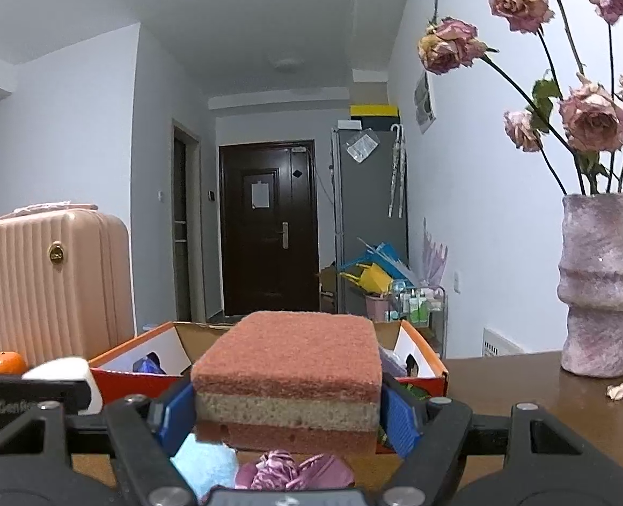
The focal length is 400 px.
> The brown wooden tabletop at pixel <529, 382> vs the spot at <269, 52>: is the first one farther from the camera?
No
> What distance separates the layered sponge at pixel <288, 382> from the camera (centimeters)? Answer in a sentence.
The distance between the lens and the layered sponge at pixel <288, 382> is 11.3 cm.
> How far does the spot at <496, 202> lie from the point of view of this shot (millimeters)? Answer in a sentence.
The range from the camera to the spot at <496, 202> is 1318 mm.
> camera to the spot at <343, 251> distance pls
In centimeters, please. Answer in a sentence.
Along the camera's viewing axis, the spot at <343, 251> is 304.1 cm out.
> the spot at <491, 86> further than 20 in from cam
Yes
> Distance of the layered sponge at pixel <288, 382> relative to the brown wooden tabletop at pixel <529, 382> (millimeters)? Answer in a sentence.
The real-world distance between the brown wooden tabletop at pixel <529, 382> and the layered sponge at pixel <288, 382> is approximately 446 mm.
